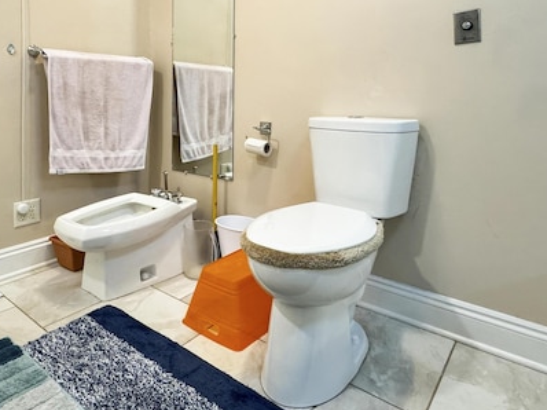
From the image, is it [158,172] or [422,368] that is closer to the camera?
[422,368]

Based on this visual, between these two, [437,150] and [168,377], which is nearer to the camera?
[168,377]

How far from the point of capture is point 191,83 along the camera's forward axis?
6.66 feet

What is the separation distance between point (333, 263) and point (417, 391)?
21.3 inches

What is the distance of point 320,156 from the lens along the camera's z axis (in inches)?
59.1

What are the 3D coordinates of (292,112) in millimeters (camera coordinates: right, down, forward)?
(74, -418, 1741)

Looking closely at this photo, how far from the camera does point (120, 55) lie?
1970 mm

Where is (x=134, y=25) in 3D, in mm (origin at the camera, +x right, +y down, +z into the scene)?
(-785, -1008, 2032)

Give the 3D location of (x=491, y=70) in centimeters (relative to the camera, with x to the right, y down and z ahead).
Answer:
(70, -44, 135)

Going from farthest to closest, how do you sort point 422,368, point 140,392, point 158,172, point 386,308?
point 158,172, point 386,308, point 422,368, point 140,392

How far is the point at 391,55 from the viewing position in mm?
1491

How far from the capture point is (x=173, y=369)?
126 cm

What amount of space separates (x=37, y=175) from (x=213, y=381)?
1.29 metres

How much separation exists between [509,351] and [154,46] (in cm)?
212

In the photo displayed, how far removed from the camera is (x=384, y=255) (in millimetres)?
1662

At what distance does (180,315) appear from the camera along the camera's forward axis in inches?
62.0

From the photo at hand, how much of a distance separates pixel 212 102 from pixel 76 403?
1.42 metres

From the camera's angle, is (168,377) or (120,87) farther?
(120,87)

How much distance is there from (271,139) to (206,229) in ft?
1.80

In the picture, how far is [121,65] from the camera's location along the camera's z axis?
6.05ft

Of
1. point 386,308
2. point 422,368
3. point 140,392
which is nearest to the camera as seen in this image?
point 140,392

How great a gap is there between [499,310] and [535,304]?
10cm

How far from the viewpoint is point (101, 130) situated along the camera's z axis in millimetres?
1846
